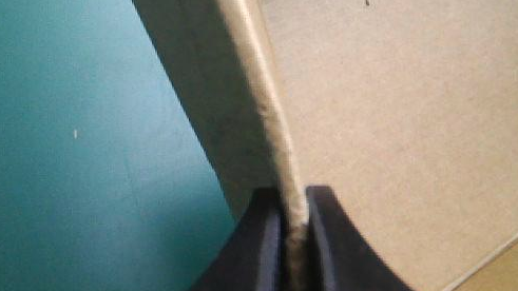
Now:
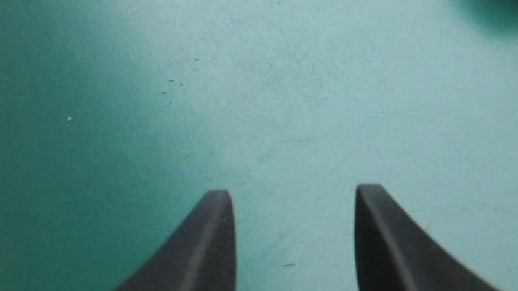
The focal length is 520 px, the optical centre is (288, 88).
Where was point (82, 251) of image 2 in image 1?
out of view
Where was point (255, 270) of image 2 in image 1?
out of view
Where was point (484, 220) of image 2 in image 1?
out of view
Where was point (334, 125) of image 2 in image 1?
out of view
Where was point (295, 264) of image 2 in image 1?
out of view
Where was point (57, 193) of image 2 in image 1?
out of view
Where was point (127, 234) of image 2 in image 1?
out of view
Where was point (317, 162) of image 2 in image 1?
out of view
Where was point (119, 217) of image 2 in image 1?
out of view
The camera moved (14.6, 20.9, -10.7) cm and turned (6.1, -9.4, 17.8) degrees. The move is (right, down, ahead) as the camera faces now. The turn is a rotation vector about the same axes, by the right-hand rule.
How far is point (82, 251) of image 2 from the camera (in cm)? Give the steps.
Match in image 1: out of view, so can't triangulate
Depth ≈ 38.8 cm
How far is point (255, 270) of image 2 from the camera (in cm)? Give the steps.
Match in image 1: out of view, so can't triangulate
Depth ≈ 37.3 cm
